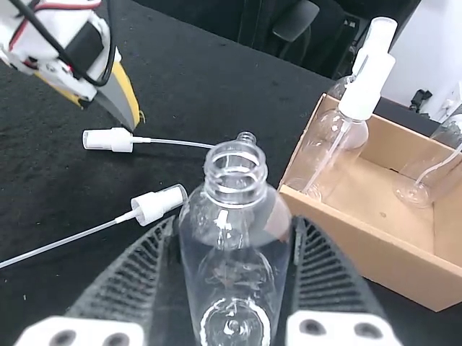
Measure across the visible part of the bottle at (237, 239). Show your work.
Actual span ≈ 3.8 cm
Edges: (180, 239), (289, 239)
Apparent span = 289 − 180 = 109 px
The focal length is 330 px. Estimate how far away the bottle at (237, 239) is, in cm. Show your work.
Distance from the camera = focal length × actual span / apparent span = 330 × 3.8 / 109 = 11.5 cm
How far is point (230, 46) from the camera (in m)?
0.475
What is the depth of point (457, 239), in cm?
28.2
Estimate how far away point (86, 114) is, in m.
0.343
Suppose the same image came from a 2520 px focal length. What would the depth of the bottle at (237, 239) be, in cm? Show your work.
Distance from the camera = focal length × actual span / apparent span = 2520 × 3.8 / 109 = 87.9 cm
